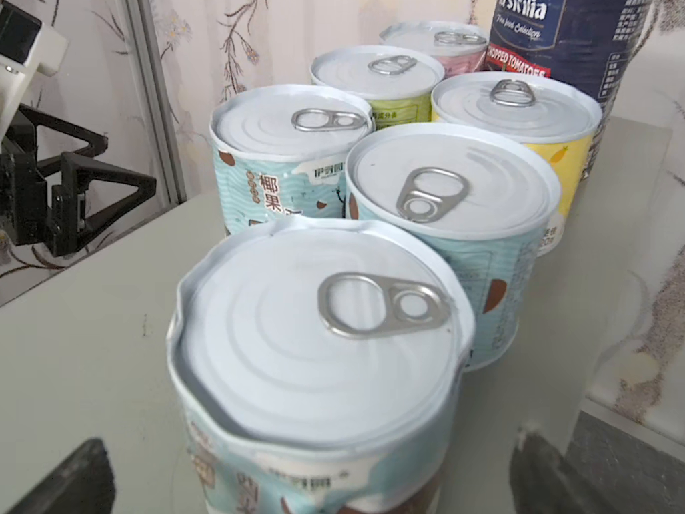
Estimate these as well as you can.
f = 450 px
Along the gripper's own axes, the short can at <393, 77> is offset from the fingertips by 49 millimetres right, 35 millimetres up and 192 millimetres forward.
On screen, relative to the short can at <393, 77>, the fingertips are lower.
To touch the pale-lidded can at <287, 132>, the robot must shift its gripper 8 millimetres left, 26 millimetres up and 130 millimetres forward.
